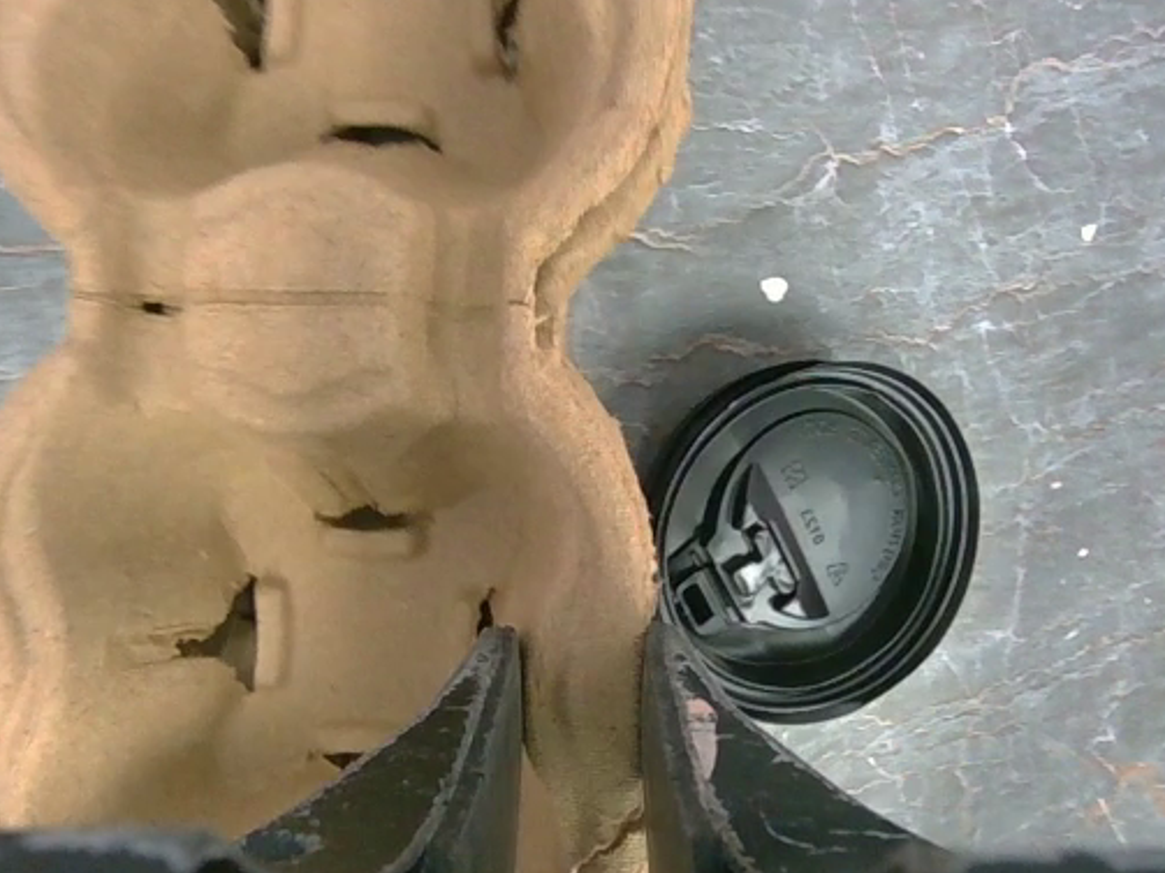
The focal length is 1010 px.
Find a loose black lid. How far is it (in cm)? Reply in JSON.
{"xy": [821, 538], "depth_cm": 26.3}
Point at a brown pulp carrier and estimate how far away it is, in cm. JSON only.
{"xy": [295, 313], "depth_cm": 13.8}
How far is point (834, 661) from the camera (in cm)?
27.2
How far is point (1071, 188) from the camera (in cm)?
27.8
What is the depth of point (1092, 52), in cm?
26.9
